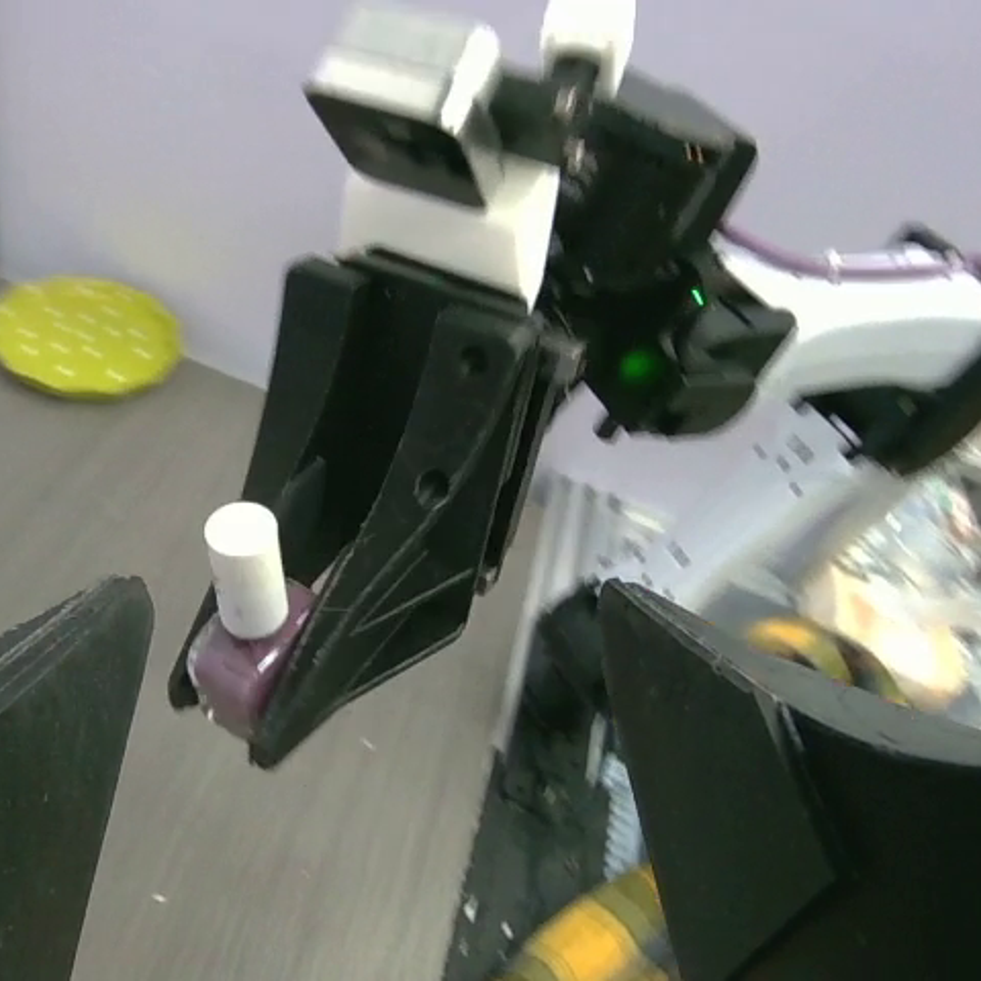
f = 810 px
If the white cap at [240, 532] were slid sideways to the nearer side edge of the photo, which edge would it reach, right or left?
A. right B. left
Answer:
B.
To centre the white cap at [240, 532] in the photo, should the white cap at [240, 532] be slid left or right, as seen from the camera?
A. right B. left
Answer:
A.
Suppose the small mauve polish bottle at [240, 648] gets flicked horizontally so it crosses the whole picture before leaving. Does it go left or right?
A. right B. left
Answer:
A.
